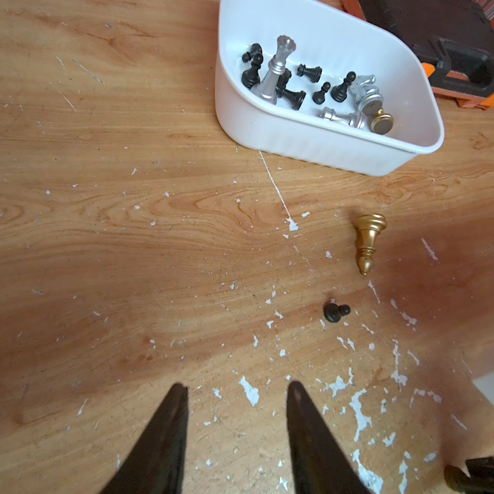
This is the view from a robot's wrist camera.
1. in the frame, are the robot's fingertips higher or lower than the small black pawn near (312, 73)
lower
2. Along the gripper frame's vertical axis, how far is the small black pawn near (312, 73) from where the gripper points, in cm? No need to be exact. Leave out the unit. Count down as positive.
-10
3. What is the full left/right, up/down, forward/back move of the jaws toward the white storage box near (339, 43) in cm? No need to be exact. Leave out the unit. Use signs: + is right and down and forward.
(12, -13, 33)
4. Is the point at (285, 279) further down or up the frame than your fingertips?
up
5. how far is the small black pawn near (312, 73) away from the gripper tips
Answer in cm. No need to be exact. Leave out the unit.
36
